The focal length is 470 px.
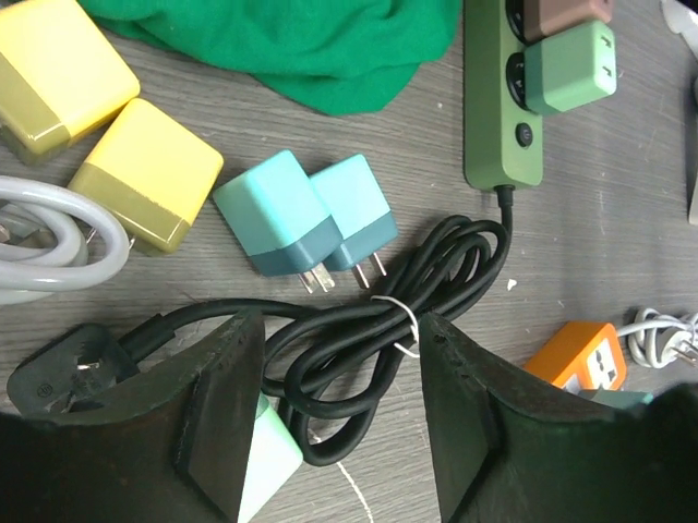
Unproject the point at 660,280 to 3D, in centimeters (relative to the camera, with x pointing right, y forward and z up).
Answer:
(31.7, 47.7, -1.9)

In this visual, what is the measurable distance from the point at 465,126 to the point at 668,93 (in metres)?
0.361

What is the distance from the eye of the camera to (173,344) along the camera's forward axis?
0.635 feet

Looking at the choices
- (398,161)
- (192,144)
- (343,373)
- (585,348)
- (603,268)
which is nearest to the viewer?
(192,144)

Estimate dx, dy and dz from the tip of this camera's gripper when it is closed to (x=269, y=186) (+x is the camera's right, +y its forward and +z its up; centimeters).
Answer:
(-2.7, 2.9, 4.7)

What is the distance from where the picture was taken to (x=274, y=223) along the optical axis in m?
0.180

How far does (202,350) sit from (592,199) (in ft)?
1.278

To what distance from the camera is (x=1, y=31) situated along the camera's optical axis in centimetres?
14.3

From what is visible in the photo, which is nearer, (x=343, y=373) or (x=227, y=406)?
(x=227, y=406)

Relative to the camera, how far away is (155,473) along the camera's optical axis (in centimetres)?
6.5

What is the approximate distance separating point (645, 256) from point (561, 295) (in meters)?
0.158

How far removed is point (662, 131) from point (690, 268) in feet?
0.515

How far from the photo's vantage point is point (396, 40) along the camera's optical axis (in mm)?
233

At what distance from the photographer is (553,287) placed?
14.15 inches

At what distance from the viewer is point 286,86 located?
224mm

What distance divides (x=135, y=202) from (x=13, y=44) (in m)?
0.059

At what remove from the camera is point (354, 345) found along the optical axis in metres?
0.223

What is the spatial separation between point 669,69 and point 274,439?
58.4 cm

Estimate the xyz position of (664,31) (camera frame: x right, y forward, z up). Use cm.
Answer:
(35.1, 52.2, 25.7)

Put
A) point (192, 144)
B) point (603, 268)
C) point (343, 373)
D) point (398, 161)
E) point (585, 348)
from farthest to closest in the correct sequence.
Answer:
point (603, 268)
point (585, 348)
point (398, 161)
point (343, 373)
point (192, 144)

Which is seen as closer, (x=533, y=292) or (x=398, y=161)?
(x=398, y=161)

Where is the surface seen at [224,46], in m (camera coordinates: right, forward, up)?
(-0.049, 0.184, 0.084)

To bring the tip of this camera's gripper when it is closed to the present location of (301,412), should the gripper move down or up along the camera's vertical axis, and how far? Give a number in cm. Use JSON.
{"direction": "down", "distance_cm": 4.6}

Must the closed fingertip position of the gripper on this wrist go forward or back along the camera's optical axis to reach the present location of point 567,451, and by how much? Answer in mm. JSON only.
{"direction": "back", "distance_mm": 100}

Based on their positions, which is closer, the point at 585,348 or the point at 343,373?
the point at 343,373

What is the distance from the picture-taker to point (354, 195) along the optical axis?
0.218m

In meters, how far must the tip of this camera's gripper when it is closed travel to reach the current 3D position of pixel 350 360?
0.073
